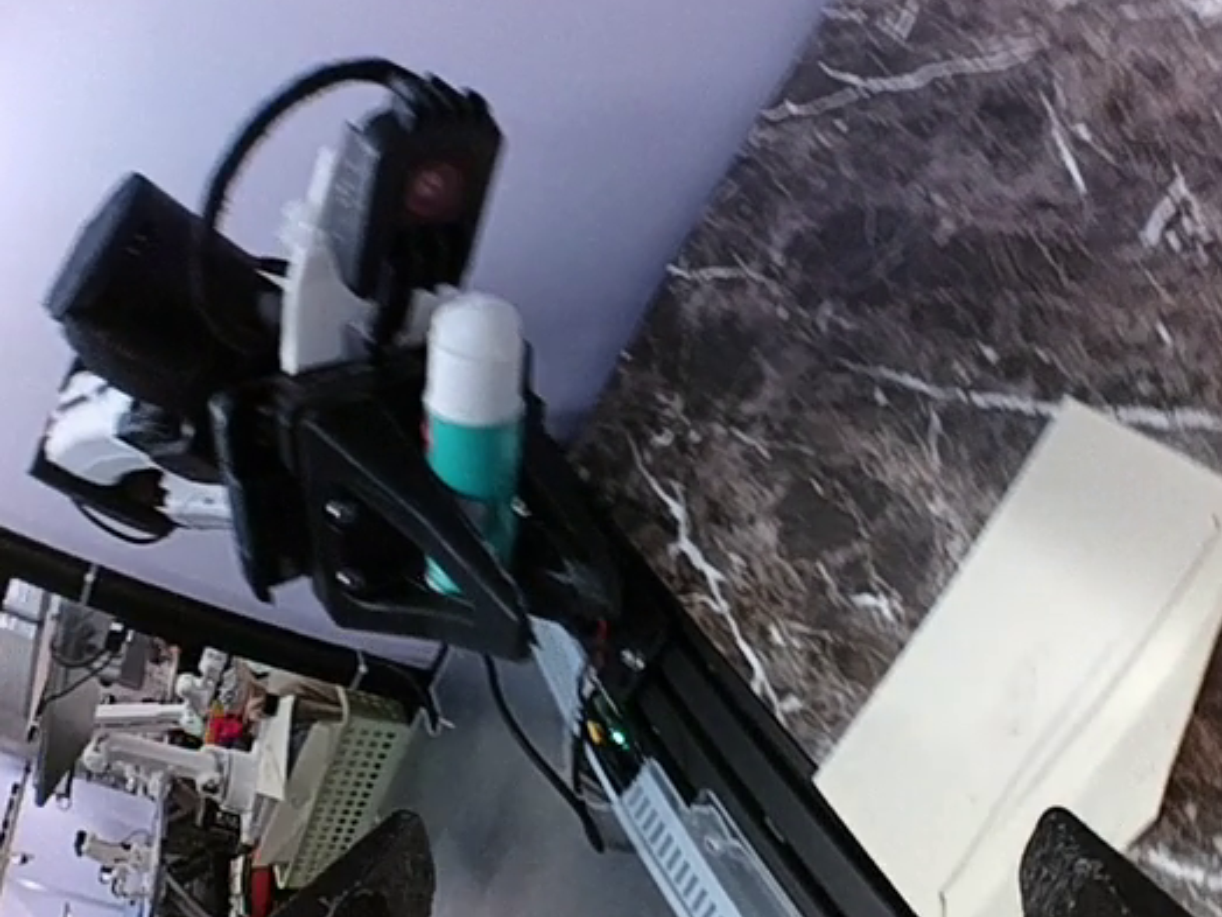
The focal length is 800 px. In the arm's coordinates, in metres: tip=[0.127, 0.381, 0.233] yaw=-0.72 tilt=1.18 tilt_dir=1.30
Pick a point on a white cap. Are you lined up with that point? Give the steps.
White cap: at (474, 360)
Spot straight below the gripper: (1193, 829)
Gap right in the picture ≈ -0.057 m
Gap up in the picture ≈ 0.099 m
Picture right, in the arm's axes = (cos(yaw), sin(yaw)) = (cos(-0.72), sin(-0.72)) = (0.752, -0.659)
Picture up, in the arm's axes = (-sin(yaw), cos(yaw)) = (0.659, 0.752)
Move = gap right · picture right + gap up · picture up = -0.057 · (0.752, -0.659) + 0.099 · (0.659, 0.752) = (0.022, 0.112) m
Target = tip + move = (0.127, 0.381) + (0.022, 0.112) = (0.149, 0.493) m
Length of the move = √(0.022² + 0.112²) = 0.114 m
Lined up (within 0.02 m)? 0.114 ≥ 0.02, so no
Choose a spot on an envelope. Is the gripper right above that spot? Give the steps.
Envelope: at (1043, 684)
Spot straight below the gripper: (1193, 829)
Gap right in the picture ≈ -0.052 m
Gap up in the picture ≈ 0.069 m
Picture right, in the arm's axes = (cos(yaw), sin(yaw)) = (cos(-0.72), sin(-0.72)) = (0.752, -0.659)
Picture up, in the arm's axes = (-sin(yaw), cos(yaw)) = (0.659, 0.752)
Move = gap right · picture right + gap up · picture up = -0.052 · (0.752, -0.659) + 0.069 · (0.659, 0.752) = (0.006, 0.086) m
Target = tip + move = (0.127, 0.381) + (0.006, 0.086) = (0.133, 0.467) m
Length of the move = √(0.006² + 0.086²) = 0.086 m
Lined up (within 0.02 m)? 0.086 ≥ 0.02, so no
